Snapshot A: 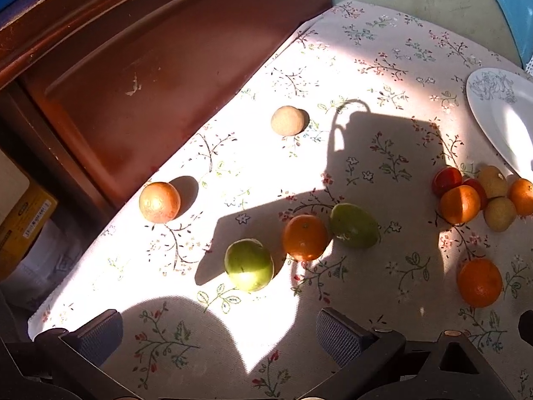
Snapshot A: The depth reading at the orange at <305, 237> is 193 millimeters.
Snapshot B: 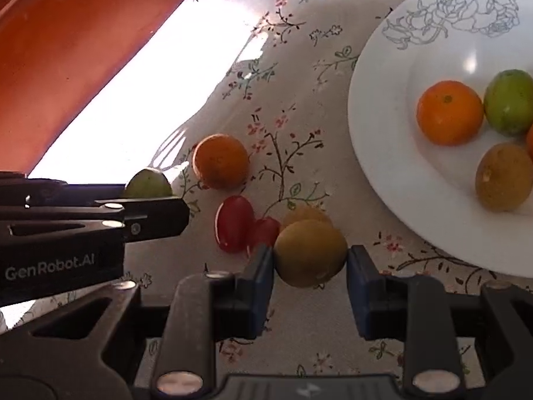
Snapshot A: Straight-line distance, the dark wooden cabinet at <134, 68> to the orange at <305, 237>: 168 millimeters.
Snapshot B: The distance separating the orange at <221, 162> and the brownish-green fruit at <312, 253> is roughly 115 millimeters.
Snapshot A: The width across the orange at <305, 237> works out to 30 millimeters.
